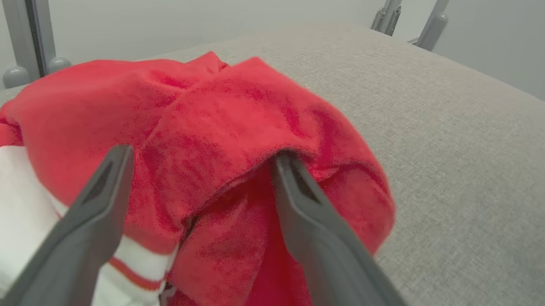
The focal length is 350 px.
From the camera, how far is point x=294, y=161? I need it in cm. About 10.0 cm.
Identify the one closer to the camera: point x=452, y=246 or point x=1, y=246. Point x=1, y=246, it seems.
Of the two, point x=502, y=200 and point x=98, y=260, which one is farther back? Point x=502, y=200, by depth.
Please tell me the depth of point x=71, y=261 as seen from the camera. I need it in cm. 6.4 cm from the camera.
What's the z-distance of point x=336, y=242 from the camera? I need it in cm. 7.7 cm or so.
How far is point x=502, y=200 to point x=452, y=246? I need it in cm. Close to 7.1 cm.
